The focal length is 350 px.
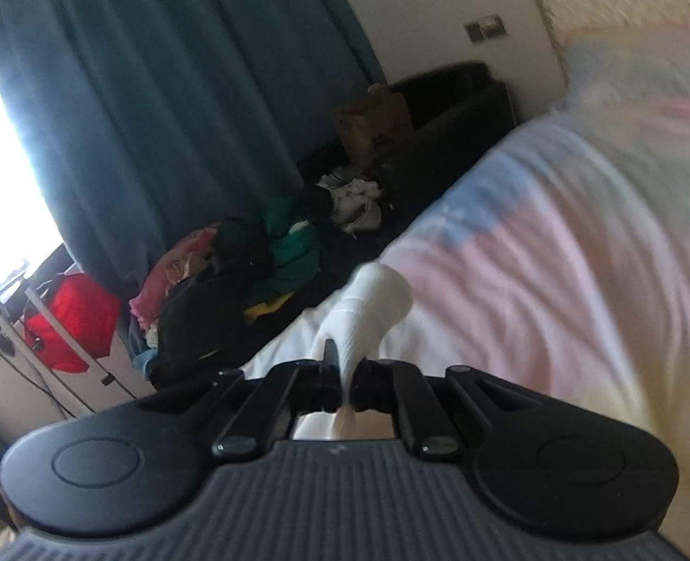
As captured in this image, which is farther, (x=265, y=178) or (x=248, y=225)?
(x=265, y=178)

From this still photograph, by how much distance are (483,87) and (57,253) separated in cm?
180.0

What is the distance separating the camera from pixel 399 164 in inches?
33.95

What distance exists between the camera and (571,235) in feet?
1.099

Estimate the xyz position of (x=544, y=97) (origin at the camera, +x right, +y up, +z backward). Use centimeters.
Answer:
(72.6, 65.1, -97.6)

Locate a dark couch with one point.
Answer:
[451, 109]

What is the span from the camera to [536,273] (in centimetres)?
33.3

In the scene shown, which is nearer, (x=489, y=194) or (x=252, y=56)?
(x=489, y=194)

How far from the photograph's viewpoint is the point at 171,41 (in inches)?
38.69

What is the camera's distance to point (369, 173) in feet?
4.131

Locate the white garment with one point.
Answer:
[371,300]

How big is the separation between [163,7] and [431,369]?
1.530 m

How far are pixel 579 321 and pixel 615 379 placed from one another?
0.236ft

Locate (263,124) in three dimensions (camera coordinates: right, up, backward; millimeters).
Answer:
(-328, 624, -1265)

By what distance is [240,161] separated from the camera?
1271 mm

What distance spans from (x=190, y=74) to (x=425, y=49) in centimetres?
98.8

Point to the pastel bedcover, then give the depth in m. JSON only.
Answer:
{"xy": [543, 263], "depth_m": 0.336}

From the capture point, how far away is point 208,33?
104.8cm

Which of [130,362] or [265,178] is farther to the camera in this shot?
[265,178]

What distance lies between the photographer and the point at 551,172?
17.46 inches
